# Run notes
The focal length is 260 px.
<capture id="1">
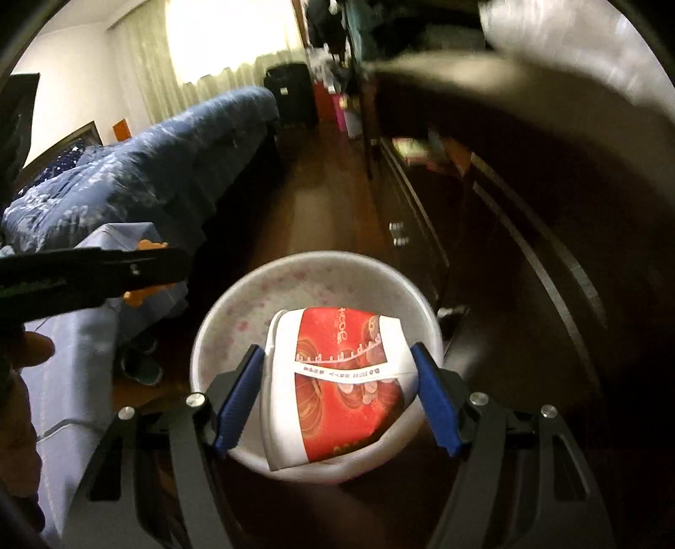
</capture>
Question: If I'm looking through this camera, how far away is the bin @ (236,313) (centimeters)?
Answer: 26.1

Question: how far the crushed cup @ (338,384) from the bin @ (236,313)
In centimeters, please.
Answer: 19.0

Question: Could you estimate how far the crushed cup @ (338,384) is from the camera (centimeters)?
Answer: 10.5

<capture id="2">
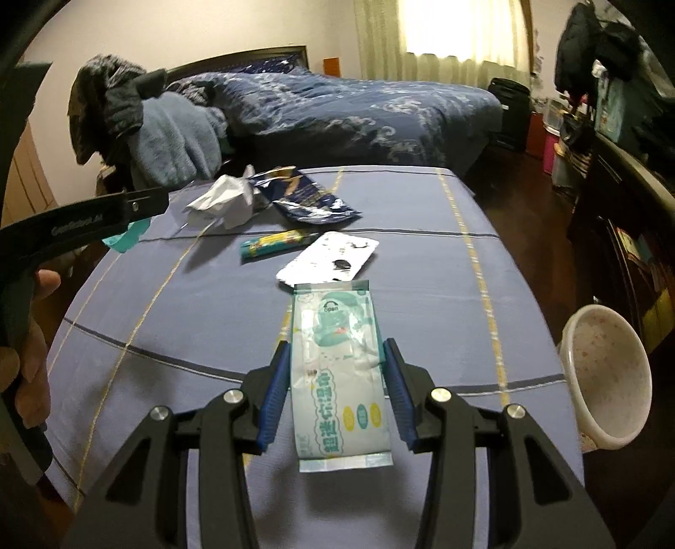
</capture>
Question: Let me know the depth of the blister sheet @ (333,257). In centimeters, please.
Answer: 22.6

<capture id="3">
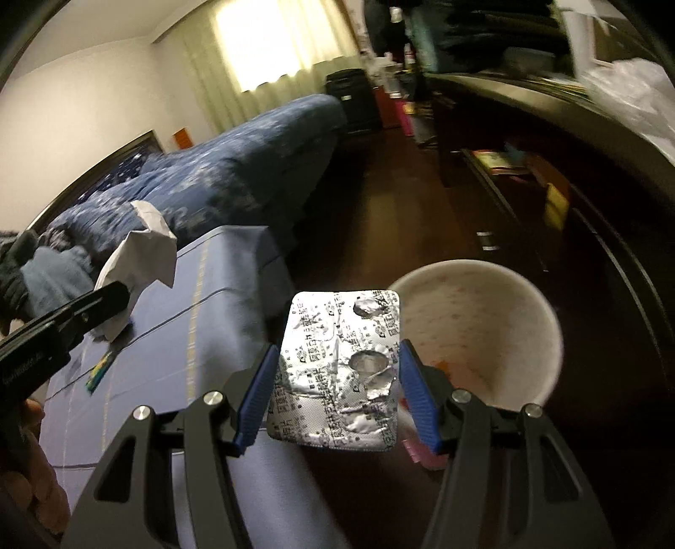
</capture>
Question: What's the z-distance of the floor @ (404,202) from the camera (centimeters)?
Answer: 124.7

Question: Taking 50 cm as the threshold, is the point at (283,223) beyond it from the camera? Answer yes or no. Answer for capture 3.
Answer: Yes.

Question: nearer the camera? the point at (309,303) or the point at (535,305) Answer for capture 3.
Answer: point at (309,303)

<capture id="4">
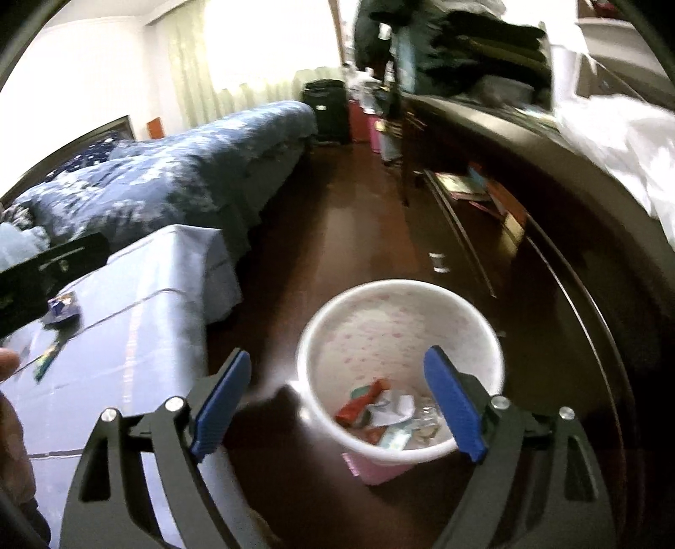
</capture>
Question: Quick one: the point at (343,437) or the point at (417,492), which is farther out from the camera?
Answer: point at (417,492)

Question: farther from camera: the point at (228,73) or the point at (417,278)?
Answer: point at (228,73)

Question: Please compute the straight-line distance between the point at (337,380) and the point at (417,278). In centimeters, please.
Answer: 64.7

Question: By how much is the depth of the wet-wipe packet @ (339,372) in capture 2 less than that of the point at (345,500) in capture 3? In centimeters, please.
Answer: 33.4

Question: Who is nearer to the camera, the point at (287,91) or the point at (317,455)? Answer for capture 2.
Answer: point at (317,455)

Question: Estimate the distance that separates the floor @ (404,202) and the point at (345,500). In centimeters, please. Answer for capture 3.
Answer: 124.9

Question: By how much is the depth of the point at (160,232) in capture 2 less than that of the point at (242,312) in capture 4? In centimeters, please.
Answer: 57.2

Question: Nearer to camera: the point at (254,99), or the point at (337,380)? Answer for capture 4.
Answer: point at (337,380)

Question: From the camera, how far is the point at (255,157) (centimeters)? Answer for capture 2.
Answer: 73.1

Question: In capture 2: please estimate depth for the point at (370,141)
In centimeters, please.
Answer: 49.7

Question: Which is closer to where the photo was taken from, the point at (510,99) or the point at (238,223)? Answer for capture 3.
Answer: point at (510,99)

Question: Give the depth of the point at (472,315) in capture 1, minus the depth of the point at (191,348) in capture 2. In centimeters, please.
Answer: 7.7

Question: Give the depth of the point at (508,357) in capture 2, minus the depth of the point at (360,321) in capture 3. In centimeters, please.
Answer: 2.4

